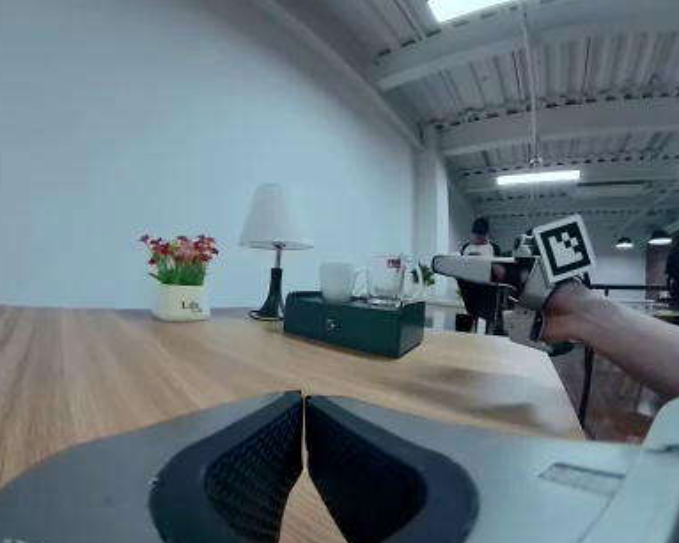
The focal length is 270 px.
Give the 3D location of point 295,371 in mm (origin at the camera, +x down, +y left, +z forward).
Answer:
(127, 53, 324)

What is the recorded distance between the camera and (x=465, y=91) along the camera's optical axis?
2.568 meters

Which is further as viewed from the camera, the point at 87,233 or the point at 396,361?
the point at 87,233

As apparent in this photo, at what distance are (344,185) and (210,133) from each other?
1118 mm

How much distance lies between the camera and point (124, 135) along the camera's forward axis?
0.794 meters

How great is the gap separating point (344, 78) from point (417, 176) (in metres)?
1.574

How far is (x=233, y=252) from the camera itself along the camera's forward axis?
4.205 ft

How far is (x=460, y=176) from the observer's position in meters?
4.563

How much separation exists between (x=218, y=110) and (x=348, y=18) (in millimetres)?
1564

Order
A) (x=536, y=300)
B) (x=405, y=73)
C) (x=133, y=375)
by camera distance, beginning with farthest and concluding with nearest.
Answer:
(x=405, y=73), (x=536, y=300), (x=133, y=375)

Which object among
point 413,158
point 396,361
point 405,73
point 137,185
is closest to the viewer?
point 396,361

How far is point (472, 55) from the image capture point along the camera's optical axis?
1.754m

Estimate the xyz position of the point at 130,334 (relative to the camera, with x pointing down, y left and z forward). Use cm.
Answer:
(11.0, 33.4, 35.0)

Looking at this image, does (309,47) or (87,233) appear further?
(309,47)

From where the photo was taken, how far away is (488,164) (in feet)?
13.789

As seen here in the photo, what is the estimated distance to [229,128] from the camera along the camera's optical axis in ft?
3.895

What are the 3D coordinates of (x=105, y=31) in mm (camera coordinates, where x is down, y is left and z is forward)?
(-1035, 946, 604)

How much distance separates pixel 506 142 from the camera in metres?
2.976

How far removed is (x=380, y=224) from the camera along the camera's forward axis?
2467mm

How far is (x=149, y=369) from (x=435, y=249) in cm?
314.6

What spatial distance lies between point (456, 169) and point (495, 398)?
497.0 cm

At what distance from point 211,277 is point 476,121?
143.31 inches

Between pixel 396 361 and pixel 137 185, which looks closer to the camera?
pixel 396 361
